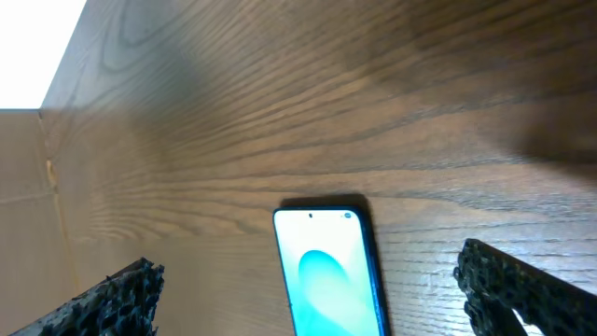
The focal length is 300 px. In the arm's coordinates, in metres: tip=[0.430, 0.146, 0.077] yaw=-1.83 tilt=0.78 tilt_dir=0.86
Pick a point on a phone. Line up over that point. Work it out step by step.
Phone: pixel (324, 234)
Spot straight below the gripper: (406, 218)
Gap right in the picture ≈ -0.047 m
Gap up in the picture ≈ -0.018 m
Picture right, in the arm's axes = (cos(yaw), sin(yaw)) = (cos(-1.83), sin(-1.83)) = (-0.256, -0.967)
Picture up, in the arm's axes = (-sin(yaw), cos(yaw)) = (0.967, -0.256)
Move = gap right × picture right + gap up × picture up = -0.047 × (-0.256, -0.967) + (-0.018) × (0.967, -0.256) = (-0.005, 0.050) m
Goal = tip + move = (0.430, 0.146) + (-0.005, 0.050) = (0.425, 0.196) m
Length of the move = √((-0.005)² + 0.050²) = 0.050 m
Lined up already (within 0.02 m)? 0.050 ≥ 0.02, so no
